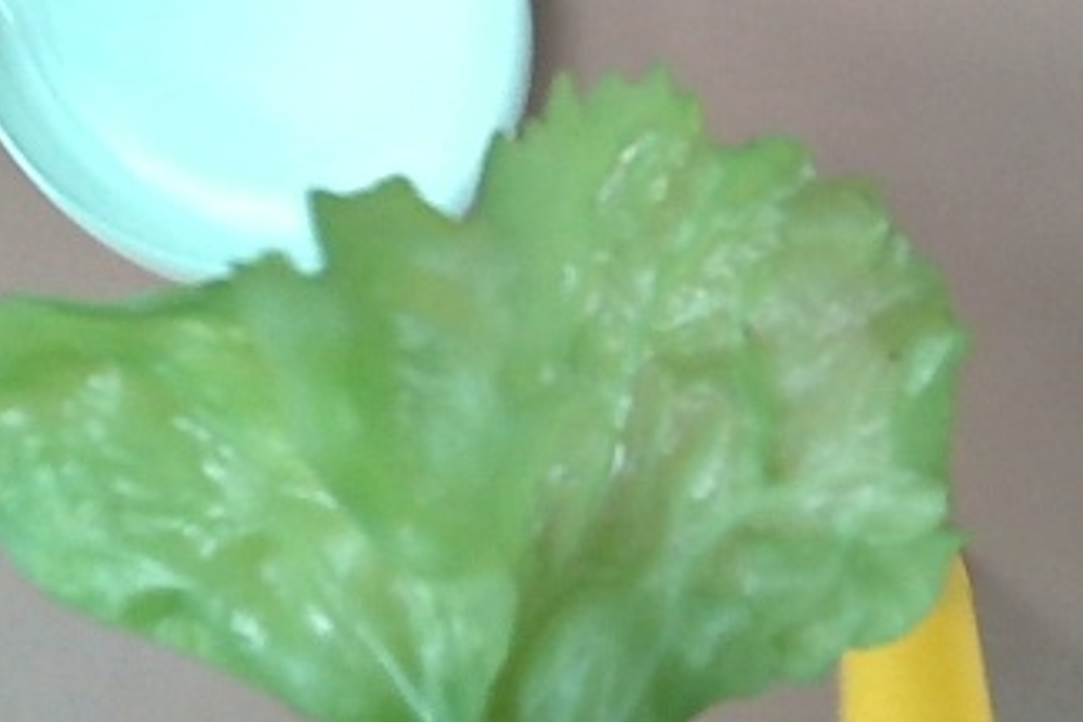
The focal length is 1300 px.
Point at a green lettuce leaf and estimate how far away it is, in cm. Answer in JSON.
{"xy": [516, 486], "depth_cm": 11.2}
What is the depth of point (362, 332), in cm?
11.9
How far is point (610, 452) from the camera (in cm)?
11.5
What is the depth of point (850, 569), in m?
0.11
